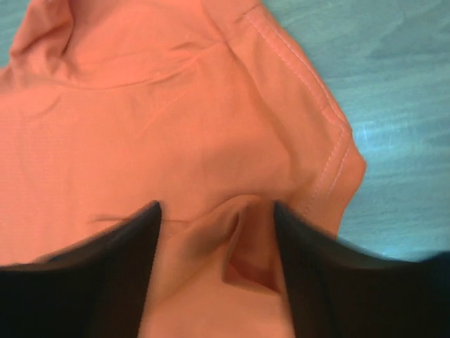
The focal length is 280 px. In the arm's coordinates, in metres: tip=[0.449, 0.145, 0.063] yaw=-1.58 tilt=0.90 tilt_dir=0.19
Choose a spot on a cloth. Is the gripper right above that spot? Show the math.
Cloth: at (190, 105)
Going straight down, the gripper lands at: (232, 199)
Gap right in the picture ≈ -0.031 m
Gap up in the picture ≈ 0.067 m
Picture right, in the arm's axes = (cos(yaw), sin(yaw)) = (cos(-1.58), sin(-1.58)) = (-0.009, -1.000)
Picture up, in the arm's axes = (-sin(yaw), cos(yaw)) = (1.000, -0.009)
Move = gap right × picture right + gap up × picture up = -0.031 × (-0.009, -1.000) + 0.067 × (1.000, -0.009) = (0.067, 0.030) m
Target = tip + move = (0.449, 0.145) + (0.067, 0.030) = (0.516, 0.175) m
Length of the move = √(0.067² + 0.030²) = 0.073 m
Lined up (within 0.02 m)? 0.073 ≥ 0.02, so no
